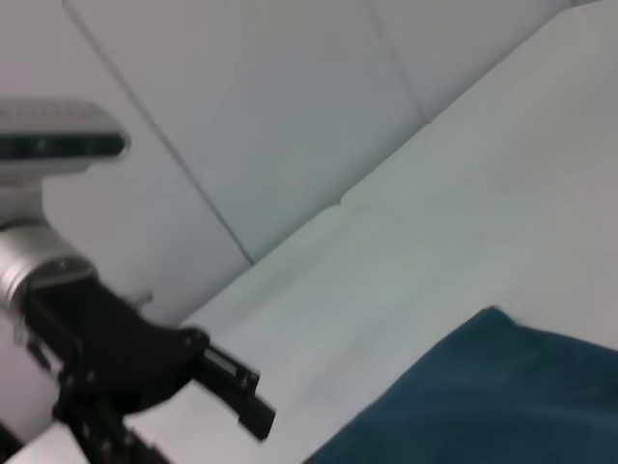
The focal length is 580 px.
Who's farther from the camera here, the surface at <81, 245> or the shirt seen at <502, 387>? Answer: The surface at <81, 245>
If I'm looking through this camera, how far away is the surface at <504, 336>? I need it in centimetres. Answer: Approx. 47.0 centimetres
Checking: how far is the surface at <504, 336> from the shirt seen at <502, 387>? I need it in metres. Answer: Approx. 0.052 metres
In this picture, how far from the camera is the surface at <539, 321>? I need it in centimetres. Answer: Approx. 46.6 centimetres
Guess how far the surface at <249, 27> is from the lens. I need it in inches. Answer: Approx. 32.4 inches
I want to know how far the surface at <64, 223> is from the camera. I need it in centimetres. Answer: Approx. 76.4 centimetres
